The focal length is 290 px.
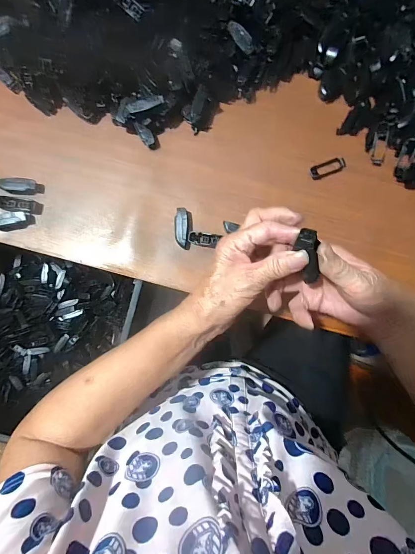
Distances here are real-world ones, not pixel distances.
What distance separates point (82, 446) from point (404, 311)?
1.067ft

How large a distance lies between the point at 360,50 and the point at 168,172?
12.99 inches

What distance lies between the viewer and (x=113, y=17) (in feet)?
1.158

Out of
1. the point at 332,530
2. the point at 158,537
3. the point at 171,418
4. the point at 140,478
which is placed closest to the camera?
the point at 158,537

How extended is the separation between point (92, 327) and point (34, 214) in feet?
1.423

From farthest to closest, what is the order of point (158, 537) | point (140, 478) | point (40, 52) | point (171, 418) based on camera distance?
point (40, 52), point (171, 418), point (140, 478), point (158, 537)

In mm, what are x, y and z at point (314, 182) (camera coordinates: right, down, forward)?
(155, -139, 411)

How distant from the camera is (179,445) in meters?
0.300

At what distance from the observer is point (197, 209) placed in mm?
409

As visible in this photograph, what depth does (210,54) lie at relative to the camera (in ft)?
1.246

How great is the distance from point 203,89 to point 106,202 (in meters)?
0.208

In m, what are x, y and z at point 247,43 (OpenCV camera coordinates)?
(0.057, -0.334, 0.385)

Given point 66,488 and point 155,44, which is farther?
point 155,44

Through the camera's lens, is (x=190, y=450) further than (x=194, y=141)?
No

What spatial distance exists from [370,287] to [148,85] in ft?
1.186

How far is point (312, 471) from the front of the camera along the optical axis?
28.1 cm

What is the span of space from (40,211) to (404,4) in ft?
1.940

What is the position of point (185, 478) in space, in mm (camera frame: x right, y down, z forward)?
(-19, 167, 261)

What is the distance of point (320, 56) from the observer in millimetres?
403

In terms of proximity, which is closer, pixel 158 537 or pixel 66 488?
pixel 158 537

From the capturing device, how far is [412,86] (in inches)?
15.15

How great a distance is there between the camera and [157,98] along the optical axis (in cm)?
36.6

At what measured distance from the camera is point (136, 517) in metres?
0.236
